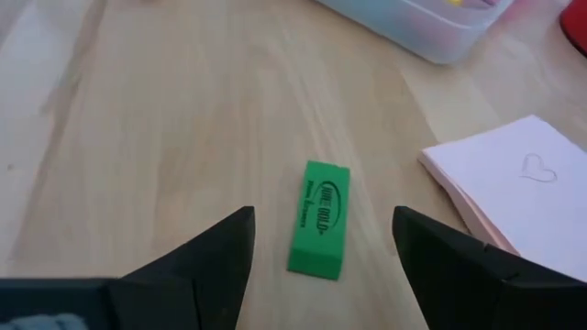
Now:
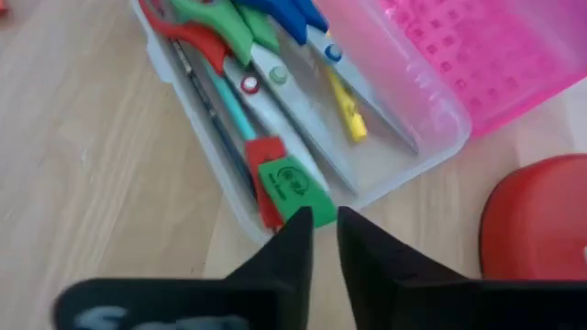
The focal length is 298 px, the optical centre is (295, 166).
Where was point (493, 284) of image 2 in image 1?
on the gripper
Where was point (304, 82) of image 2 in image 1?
out of view
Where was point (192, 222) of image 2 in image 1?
[379, 67]
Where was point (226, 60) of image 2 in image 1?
out of view
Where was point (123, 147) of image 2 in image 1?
[299, 38]
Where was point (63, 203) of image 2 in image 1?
[282, 72]
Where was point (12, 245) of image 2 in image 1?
[266, 99]
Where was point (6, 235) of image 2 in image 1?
[258, 95]
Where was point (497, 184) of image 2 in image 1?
[557, 17]
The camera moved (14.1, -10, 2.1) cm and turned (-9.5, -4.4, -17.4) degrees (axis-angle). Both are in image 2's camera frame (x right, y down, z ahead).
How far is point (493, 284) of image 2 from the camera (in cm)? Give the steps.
Match in image 1: it moves with the camera, so can't triangulate
Estimated depth ~ 3.5 cm
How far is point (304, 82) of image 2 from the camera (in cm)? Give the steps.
Match in image 1: out of view, so can't triangulate
Estimated depth ~ 18.2 cm
